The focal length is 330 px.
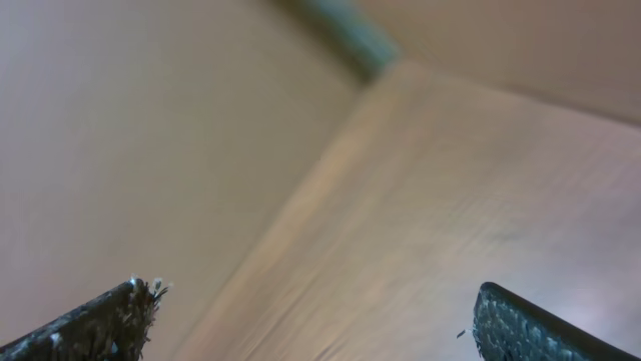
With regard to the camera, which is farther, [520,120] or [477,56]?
[477,56]

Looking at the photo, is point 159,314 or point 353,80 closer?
point 353,80

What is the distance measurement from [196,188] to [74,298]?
27.0 cm

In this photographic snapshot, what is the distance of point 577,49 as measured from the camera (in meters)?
0.220

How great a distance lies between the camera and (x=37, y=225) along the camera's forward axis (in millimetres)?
444

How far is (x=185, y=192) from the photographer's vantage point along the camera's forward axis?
1.620 ft

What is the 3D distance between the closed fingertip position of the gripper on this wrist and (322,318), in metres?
0.316

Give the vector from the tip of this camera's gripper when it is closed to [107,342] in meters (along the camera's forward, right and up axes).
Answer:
(-0.018, -0.050, -0.004)

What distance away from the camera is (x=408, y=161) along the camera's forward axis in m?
0.389

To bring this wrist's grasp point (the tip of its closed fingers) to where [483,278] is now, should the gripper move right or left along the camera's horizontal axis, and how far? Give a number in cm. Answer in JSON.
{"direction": "right", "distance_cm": 13.8}

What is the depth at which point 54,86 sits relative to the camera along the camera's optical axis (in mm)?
379

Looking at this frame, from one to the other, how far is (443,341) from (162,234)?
0.429 metres

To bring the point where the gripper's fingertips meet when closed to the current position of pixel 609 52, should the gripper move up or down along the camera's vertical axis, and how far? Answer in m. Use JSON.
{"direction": "up", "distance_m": 0.114}

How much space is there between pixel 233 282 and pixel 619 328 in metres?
0.513

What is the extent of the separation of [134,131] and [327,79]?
27.8cm

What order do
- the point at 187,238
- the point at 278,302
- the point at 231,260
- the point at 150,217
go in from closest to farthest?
the point at 278,302, the point at 150,217, the point at 187,238, the point at 231,260

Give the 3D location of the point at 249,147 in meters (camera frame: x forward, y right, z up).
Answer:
(0.495, -0.103, 0.047)

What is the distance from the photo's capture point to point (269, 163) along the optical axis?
0.520 m

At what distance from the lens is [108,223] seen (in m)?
0.476

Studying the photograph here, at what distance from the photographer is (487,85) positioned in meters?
0.350

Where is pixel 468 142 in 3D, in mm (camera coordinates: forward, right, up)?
(336, 156, 37)

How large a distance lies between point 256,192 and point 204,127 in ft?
0.441

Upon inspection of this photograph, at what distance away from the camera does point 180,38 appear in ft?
1.309

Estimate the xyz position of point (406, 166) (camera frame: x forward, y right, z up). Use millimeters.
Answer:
(387, 105, 14)

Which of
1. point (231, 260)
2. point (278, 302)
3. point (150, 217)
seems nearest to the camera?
point (278, 302)

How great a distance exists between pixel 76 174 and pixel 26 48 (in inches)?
6.21

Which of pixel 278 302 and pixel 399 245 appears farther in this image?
pixel 278 302
